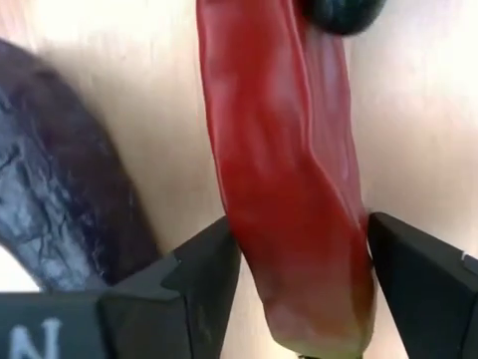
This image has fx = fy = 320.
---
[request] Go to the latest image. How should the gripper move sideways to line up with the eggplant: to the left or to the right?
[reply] left
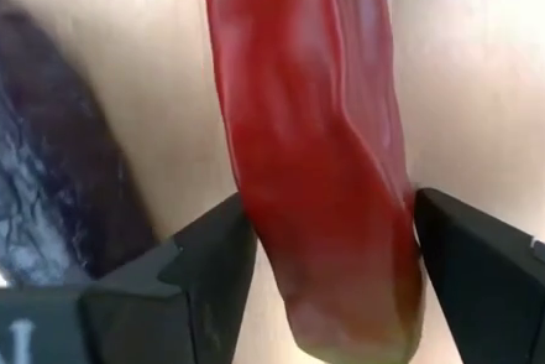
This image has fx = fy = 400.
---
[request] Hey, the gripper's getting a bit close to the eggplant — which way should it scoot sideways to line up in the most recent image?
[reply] left
